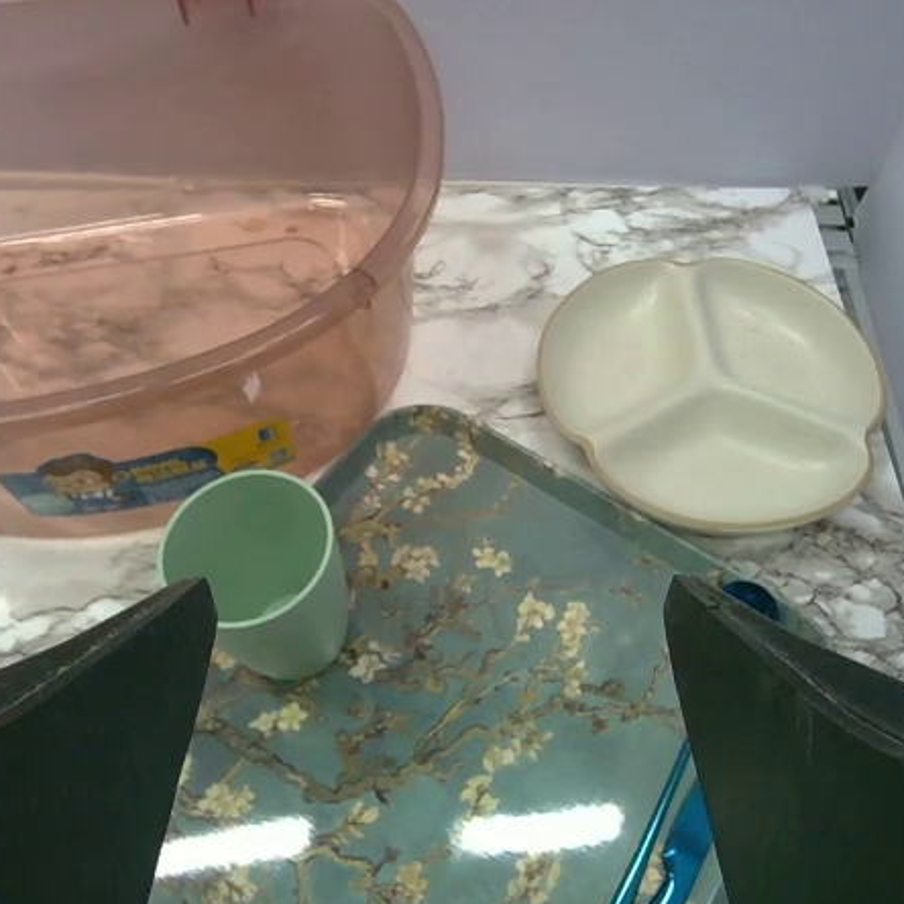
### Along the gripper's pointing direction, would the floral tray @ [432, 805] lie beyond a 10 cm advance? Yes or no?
no

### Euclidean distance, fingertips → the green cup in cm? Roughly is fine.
26

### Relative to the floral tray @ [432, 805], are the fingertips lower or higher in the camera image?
higher

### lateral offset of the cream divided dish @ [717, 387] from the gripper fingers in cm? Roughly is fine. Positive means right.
16

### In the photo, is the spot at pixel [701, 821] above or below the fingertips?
below

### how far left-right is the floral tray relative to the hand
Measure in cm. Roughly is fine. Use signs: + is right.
-1

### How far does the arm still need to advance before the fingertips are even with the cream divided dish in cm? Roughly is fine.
28

